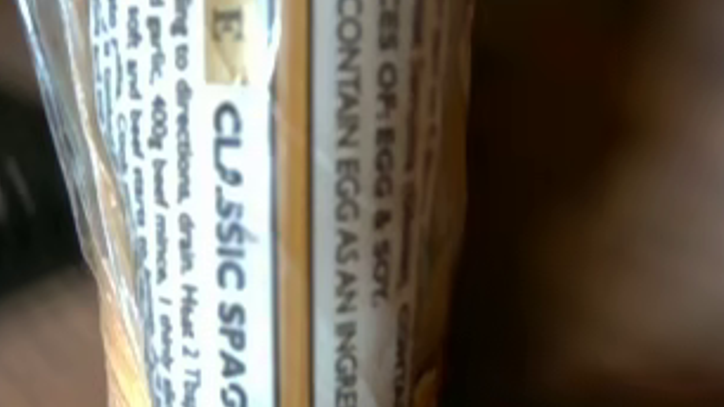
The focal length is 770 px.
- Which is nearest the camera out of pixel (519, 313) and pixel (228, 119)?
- Pixel (228, 119)
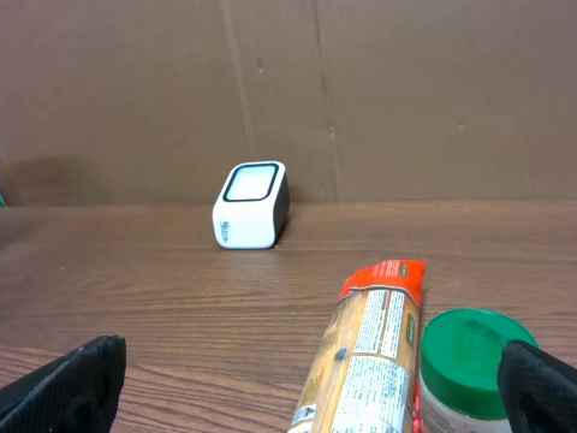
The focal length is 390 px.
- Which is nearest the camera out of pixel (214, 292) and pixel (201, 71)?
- Pixel (214, 292)
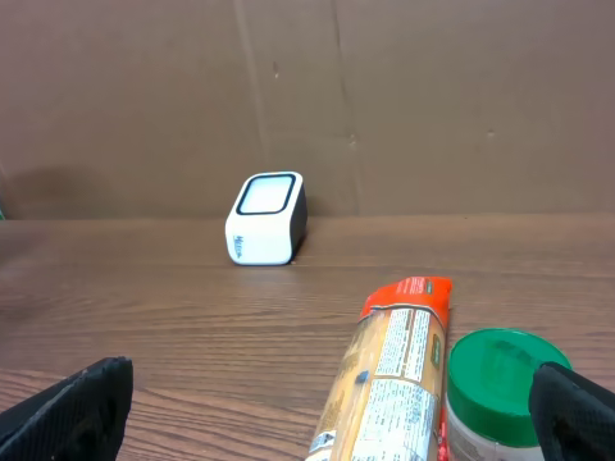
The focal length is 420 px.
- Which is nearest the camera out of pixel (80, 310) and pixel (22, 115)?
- Pixel (80, 310)
